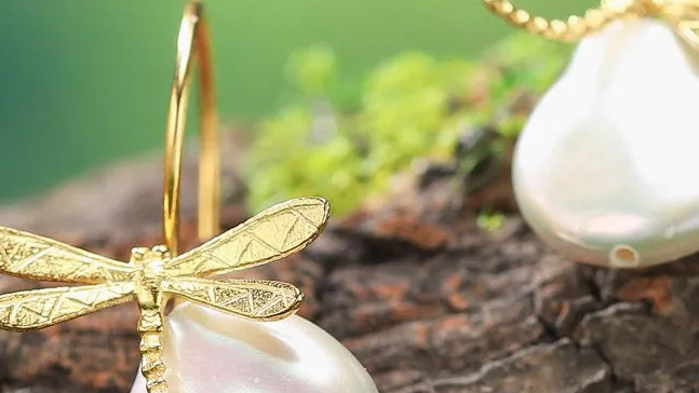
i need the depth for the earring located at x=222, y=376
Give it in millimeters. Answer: About 120 millimeters.
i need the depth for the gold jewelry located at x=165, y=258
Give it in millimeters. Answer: About 123 millimeters.
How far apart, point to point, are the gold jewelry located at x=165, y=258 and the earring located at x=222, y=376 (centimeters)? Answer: The distance is about 0.7 centimeters.
